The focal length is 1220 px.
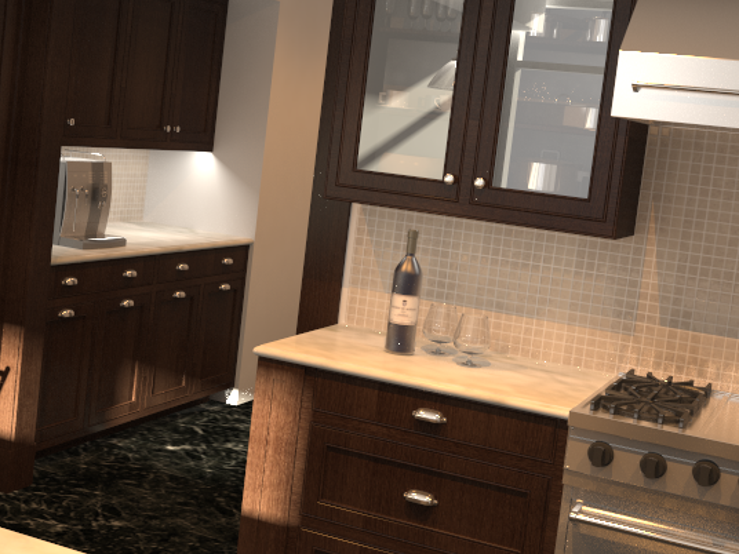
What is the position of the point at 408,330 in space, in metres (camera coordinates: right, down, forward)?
(0.12, 0.16, 3.66)

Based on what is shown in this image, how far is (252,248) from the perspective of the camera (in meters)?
6.46

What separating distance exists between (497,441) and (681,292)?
0.81m

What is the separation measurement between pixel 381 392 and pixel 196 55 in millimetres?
3269

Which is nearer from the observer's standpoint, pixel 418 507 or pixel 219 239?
pixel 418 507

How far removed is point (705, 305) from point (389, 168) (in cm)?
102

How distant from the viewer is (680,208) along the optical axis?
3.69 m

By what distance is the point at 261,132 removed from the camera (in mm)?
6394

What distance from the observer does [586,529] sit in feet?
10.6

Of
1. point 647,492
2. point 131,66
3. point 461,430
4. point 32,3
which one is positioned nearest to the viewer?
point 647,492

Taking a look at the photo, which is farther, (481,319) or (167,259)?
(167,259)

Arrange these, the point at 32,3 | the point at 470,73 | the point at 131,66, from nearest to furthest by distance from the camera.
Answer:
the point at 470,73 < the point at 32,3 < the point at 131,66

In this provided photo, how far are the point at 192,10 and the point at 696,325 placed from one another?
3.39 metres

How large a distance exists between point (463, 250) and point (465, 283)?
11cm

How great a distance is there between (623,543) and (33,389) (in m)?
2.52

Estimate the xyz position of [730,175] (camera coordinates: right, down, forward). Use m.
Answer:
(1.05, -0.30, 3.63)

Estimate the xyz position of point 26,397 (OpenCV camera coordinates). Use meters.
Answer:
(-1.34, 0.47, 4.72)

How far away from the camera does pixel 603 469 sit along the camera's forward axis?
3167 mm

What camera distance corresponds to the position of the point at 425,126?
366 cm

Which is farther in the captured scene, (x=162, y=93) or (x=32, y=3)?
(x=162, y=93)

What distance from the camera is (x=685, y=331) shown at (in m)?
3.71

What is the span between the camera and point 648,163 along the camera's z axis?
12.2 feet

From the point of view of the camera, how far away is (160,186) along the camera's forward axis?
6648 millimetres
